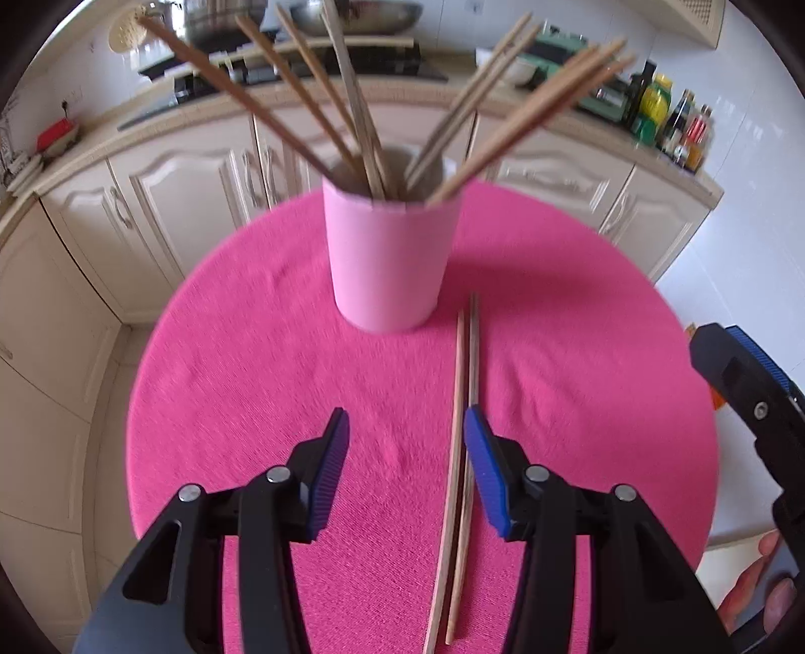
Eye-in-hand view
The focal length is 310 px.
Measured from the camera's view, what's the offset of the pink cup at pixel x=390, y=250 from the pink cloth at pixel x=250, y=359 in left/right, up/down and forward/back?

Right by 100 mm / up by 61 mm / back by 41 mm.

Would the robot find the pink cup at pixel x=390, y=250 narrow enough for its fingers, which open to 100 mm? Answer yes or no.

Yes.

